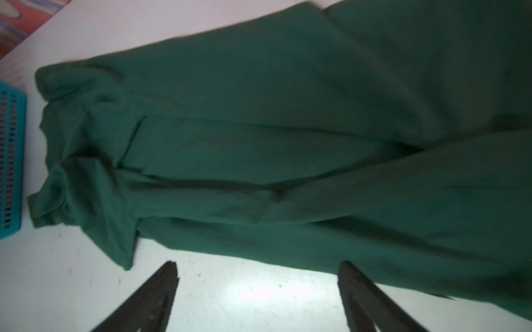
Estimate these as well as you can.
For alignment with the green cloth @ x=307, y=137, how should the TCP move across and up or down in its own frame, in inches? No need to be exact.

2 to the right / 1 up

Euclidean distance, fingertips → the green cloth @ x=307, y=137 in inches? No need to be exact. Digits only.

5

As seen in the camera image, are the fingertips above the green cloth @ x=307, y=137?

no

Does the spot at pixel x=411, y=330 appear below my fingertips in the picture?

yes

